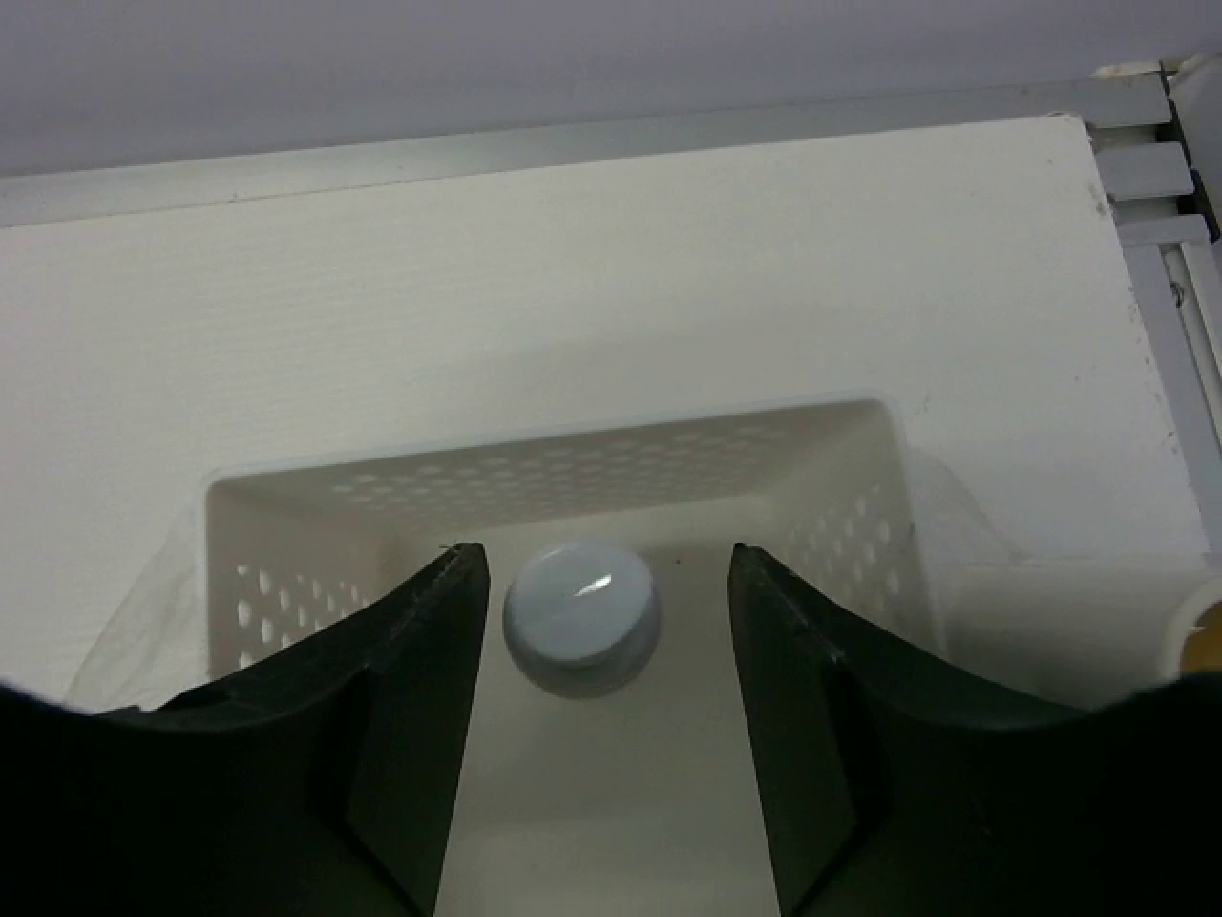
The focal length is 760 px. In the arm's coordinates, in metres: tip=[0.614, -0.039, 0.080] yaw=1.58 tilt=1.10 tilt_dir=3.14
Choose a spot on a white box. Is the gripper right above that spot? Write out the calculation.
White box: pixel (573, 469)
Spot straight below the gripper: (601, 586)
Gap right in the picture ~ -0.006 m
Gap up in the picture ~ 0.017 m
Picture right, in the arm's axes = (cos(yaw), sin(yaw)) = (cos(1.58), sin(1.58)) = (-0.009, 1.000)
Picture up, in the arm's axes = (-sin(yaw), cos(yaw)) = (-1.000, -0.009)
Move = gap right * picture right + gap up * picture up = -0.006 * (-0.009, 1.000) + 0.017 * (-1.000, -0.009) = (-0.017, -0.006) m
New position = tip + move = (0.614, -0.039) + (-0.017, -0.006) = (0.597, -0.045) m
Length of the move = sqrt((-0.017)**2 + (-0.006)**2) = 0.018 m
Lined up (within 0.02 m)? 0.018 < 0.02, so yes
